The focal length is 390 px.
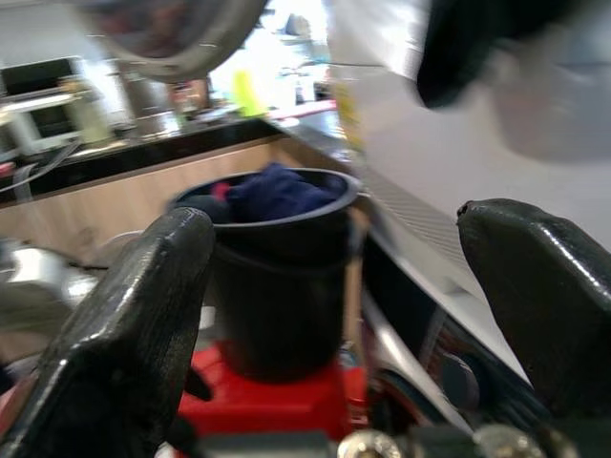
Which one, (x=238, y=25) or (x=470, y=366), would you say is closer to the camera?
(x=470, y=366)

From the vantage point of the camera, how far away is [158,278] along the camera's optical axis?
6.6cm

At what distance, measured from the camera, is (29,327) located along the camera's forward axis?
0.317 meters

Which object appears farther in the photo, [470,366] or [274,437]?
[470,366]

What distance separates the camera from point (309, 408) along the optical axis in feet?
1.650

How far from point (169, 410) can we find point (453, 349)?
1.099ft

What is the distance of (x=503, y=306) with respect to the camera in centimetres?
8.6

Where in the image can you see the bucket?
(277, 238)

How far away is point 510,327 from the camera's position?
0.084 metres

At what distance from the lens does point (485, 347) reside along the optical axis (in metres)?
0.313

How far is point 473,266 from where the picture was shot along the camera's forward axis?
98 millimetres

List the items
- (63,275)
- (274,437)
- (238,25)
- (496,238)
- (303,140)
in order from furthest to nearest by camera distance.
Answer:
(303,140), (238,25), (63,275), (496,238), (274,437)

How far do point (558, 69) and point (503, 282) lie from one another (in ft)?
0.417

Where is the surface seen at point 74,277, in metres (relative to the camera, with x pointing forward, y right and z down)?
(0.329, -0.201, 0.044)

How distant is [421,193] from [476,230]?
8.95 inches

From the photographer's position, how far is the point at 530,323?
0.077 metres

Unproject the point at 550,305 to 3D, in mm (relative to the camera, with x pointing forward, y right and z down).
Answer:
(70, 44, 14)
